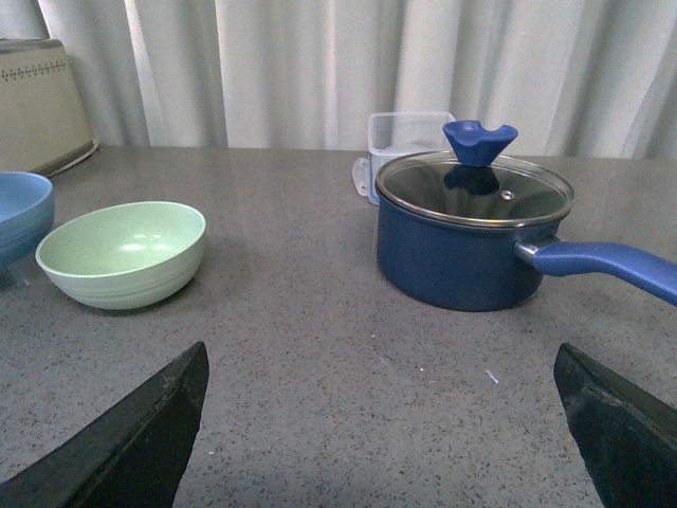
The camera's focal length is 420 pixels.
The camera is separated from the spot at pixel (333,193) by 0.594 m.
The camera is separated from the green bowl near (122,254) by 0.414 m.
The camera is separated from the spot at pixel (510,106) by 0.709 m.
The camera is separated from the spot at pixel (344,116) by 0.735 m.
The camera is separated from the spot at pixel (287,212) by 0.542 m.
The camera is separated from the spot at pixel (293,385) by 0.293 m.
